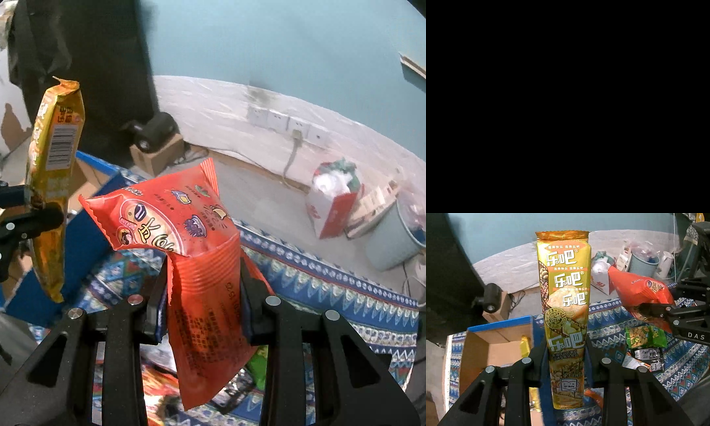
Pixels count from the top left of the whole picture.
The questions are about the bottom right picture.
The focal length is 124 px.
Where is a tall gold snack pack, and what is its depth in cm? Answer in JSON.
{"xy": [565, 310], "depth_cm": 9.1}
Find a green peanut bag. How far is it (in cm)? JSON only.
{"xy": [644, 336], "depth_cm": 27.9}
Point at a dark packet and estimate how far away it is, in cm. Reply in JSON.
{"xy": [648, 354], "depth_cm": 26.2}
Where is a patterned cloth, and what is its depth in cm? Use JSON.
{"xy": [608, 318], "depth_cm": 36.6}
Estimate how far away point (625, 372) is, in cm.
6.7
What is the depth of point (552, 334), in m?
0.094
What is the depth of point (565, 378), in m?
0.104
